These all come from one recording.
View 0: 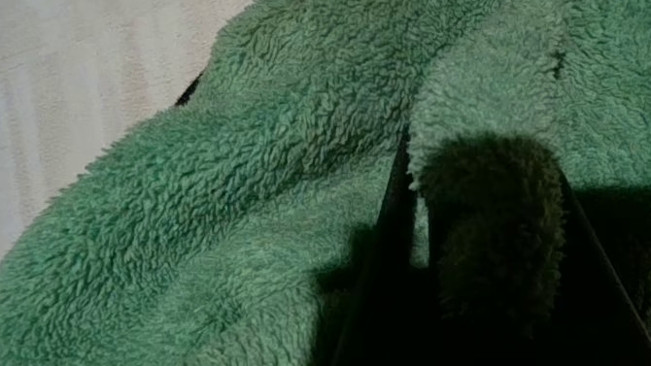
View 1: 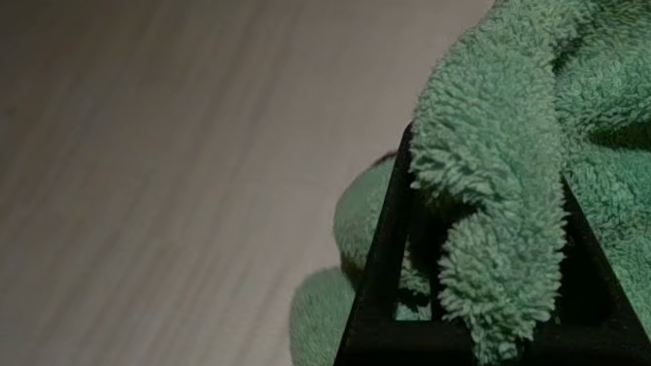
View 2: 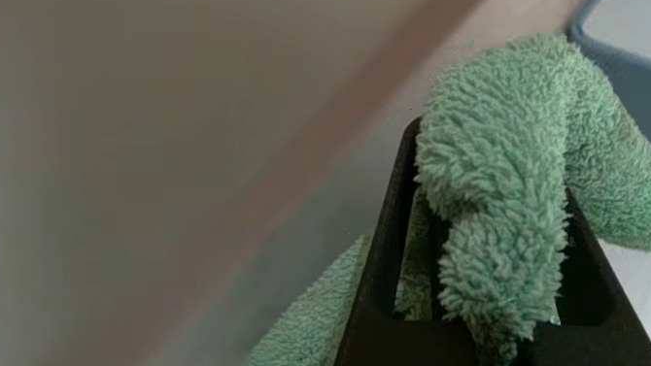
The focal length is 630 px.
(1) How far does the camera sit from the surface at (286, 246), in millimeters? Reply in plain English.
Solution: Maybe 171 millimeters.
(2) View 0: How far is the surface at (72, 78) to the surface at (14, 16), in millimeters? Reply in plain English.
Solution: The distance is about 21 millimeters.
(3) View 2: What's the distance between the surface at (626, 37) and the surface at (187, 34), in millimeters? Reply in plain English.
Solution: roughly 201 millimeters
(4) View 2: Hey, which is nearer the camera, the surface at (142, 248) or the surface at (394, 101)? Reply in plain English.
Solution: That's the surface at (142, 248).
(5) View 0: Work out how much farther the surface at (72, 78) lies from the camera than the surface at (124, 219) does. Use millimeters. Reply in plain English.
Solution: It's 20 millimeters farther away.
